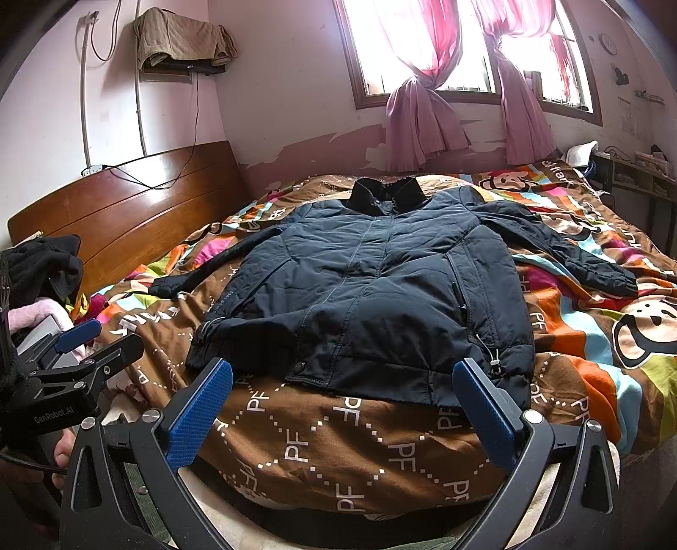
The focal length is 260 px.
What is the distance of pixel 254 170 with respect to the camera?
61.48 inches

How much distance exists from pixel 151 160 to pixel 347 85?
1.142 meters

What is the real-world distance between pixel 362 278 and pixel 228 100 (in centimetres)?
174.3

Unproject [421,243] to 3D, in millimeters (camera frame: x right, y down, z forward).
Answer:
(137, -71, 418)

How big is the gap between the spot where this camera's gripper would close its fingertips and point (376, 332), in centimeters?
13.8

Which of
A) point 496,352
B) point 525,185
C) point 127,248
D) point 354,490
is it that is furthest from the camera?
point 525,185

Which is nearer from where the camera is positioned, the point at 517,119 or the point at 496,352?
the point at 496,352

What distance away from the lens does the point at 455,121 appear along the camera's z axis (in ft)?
3.757

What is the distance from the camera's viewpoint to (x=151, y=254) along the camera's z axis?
860 millimetres

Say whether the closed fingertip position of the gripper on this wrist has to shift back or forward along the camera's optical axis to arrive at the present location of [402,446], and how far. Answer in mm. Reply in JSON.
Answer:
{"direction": "forward", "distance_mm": 56}

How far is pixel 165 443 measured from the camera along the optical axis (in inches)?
2.37

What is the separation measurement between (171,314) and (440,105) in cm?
155.7

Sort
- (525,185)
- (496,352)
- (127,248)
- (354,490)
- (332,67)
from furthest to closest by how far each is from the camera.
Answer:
(332,67) → (525,185) → (127,248) → (496,352) → (354,490)

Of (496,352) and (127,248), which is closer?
(496,352)

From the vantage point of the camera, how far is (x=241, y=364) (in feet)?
0.918

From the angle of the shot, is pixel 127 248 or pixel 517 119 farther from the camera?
pixel 517 119

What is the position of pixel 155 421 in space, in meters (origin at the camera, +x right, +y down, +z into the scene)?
(-0.064, 0.047, 0.064)

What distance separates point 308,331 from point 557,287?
37.3 cm

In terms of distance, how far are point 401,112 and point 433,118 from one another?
17.7 cm

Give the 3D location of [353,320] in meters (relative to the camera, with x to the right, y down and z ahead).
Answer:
(0.015, 0.036, 0.278)

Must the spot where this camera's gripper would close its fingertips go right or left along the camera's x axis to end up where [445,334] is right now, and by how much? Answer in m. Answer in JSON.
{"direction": "right", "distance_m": 0.104}

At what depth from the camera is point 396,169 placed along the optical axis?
4.420 ft

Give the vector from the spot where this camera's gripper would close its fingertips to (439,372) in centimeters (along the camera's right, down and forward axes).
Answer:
(9.3, 4.4, 9.3)

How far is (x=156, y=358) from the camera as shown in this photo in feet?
0.873

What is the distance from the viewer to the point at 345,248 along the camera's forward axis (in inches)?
18.60

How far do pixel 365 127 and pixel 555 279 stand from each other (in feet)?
4.514

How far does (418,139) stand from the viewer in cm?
121.0
